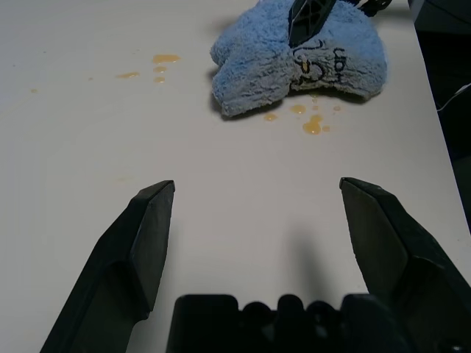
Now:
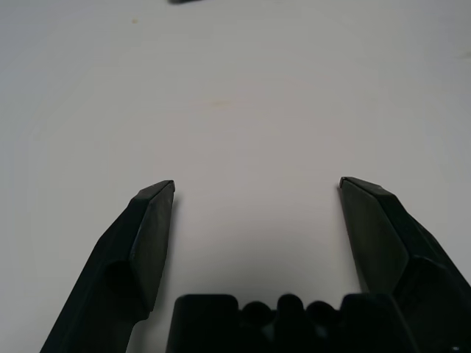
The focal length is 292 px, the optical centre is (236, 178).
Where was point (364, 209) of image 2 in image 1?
on the gripper
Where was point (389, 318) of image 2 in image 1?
on the gripper
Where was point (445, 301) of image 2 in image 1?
on the gripper
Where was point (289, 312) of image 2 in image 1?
on the gripper
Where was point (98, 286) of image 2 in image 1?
on the gripper
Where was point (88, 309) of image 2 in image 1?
on the gripper
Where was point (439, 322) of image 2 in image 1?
on the gripper
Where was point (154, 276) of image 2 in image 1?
on the gripper
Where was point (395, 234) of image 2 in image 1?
on the gripper
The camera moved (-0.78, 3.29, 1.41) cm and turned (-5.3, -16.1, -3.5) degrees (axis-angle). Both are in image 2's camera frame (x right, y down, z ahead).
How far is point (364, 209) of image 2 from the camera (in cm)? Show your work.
Match in image 1: it moves with the camera, so can't triangulate
Estimated depth ≈ 10.4 cm
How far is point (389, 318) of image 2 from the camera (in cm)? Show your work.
Match in image 1: it moves with the camera, so can't triangulate
Estimated depth ≈ 6.0 cm
